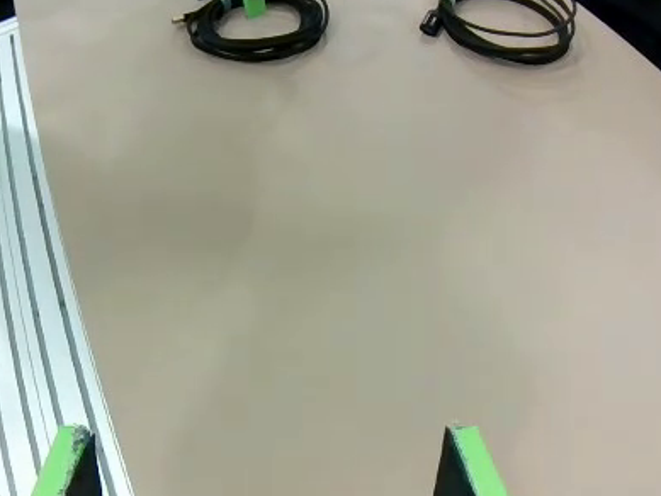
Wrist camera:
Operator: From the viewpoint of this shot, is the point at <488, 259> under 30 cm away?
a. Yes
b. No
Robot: b
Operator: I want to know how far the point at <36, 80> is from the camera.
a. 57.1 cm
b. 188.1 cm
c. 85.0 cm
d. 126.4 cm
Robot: a
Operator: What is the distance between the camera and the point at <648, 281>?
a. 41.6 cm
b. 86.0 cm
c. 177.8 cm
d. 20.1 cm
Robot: a
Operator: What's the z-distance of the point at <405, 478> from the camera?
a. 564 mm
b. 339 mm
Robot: b
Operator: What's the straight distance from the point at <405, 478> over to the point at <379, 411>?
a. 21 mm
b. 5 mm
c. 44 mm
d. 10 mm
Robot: c
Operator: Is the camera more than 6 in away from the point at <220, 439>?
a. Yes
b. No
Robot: a
